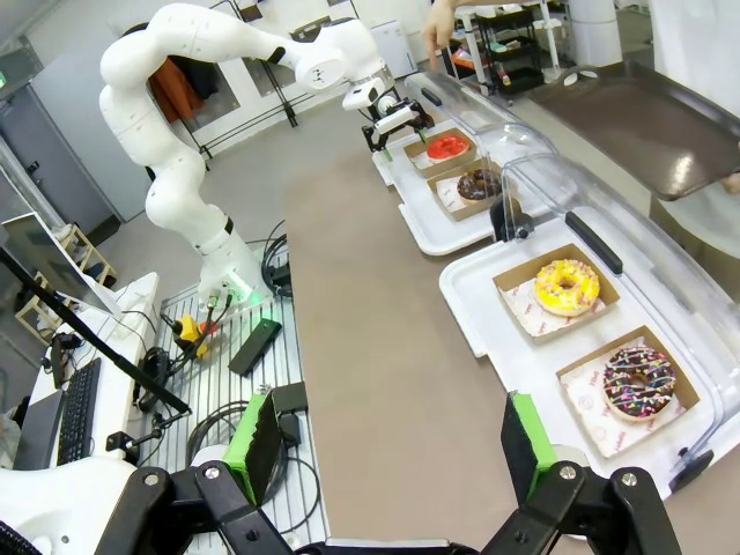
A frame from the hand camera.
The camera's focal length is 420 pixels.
**Estimate how far the point at (413, 244) lies from the point at (417, 406) in the physical scene. [metres]**
0.33

**Seen from the camera, which is farther off, the point at (138, 243) or the point at (417, 406)?**
point at (138, 243)

**Going by depth from the camera, is the point at (413, 244) the nearer one relative to the point at (248, 110)? Write 1 for yes and 0 for no.**
1

**How big is the depth gap between the point at (503, 90) and the point at (546, 156)? [metres]**
2.43

**How far away does the point at (139, 229) sit from the point where this was shot? [metres]**
3.69

